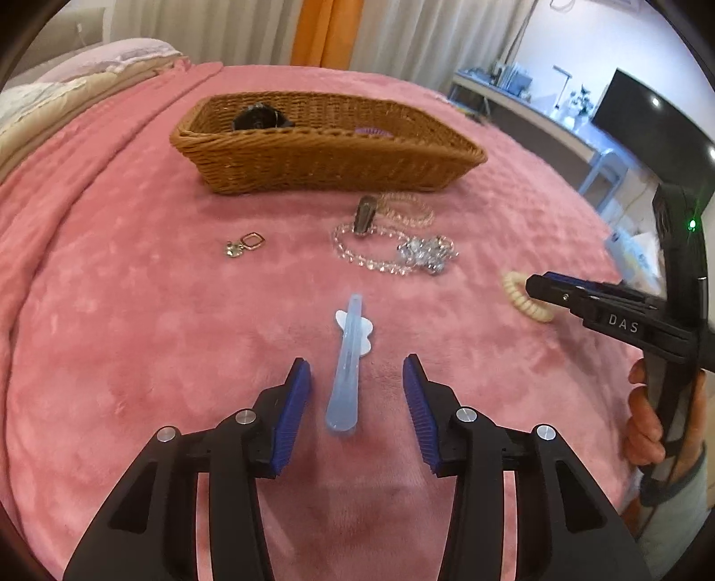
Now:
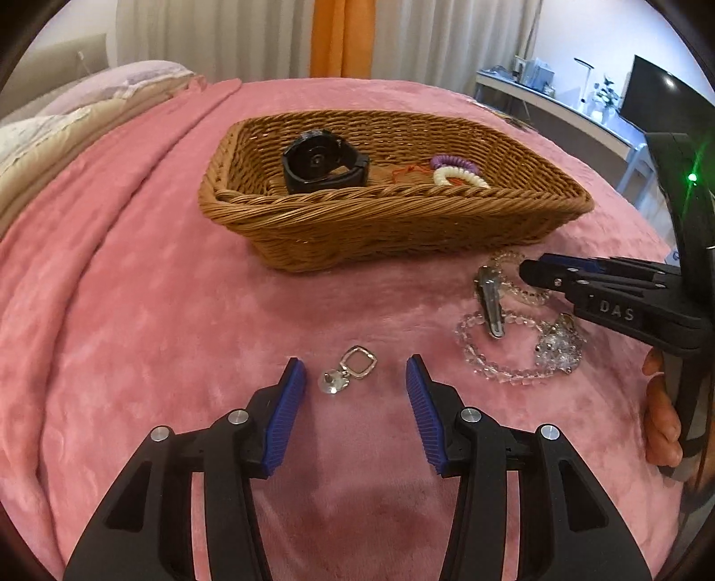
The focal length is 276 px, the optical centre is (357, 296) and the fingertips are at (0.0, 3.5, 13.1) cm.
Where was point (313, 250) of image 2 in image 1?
[237, 173]
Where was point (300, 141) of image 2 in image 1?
[246, 111]
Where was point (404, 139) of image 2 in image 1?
[336, 115]
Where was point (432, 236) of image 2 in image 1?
[328, 171]
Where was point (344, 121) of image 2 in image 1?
[288, 100]
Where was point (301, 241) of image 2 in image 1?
[227, 165]
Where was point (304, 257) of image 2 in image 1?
[231, 179]
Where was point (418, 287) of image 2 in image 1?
[309, 205]
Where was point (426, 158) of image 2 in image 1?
[352, 129]
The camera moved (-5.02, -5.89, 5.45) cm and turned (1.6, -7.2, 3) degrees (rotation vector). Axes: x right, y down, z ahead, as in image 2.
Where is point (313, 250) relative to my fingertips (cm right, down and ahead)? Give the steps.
In image 1: (237, 173)
Lens distortion: too large to triangulate
Depth by eye ≈ 13.8 cm
Right of the camera = (x - centre x) · depth / focal length = (313 - 357) · 13.8 / 276 = -2.2 cm
Down from the camera = (y - centre y) · depth / focal length = (250 - 296) · 13.8 / 276 = -2.3 cm
From the fingertips = (right, down, depth) - fingertips = (-2.2, -2.3, 13.8) - (0.0, 3.5, 13.1) = (-2.2, -5.8, 0.7) cm
Between the fingers? no
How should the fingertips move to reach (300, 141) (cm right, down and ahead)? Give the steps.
In image 1: (246, 111)
Lens distortion: too large to triangulate
Depth by eye ≈ 17.8 cm
Right of the camera ≈ -4.2 cm
Down from the camera ≈ -11.5 cm
From the fingertips = (right, down, depth) - fingertips = (-4.2, -11.5, 17.8) - (0.0, 3.5, 13.1) = (-4.2, -15.0, 4.7) cm
Between the fingers? no
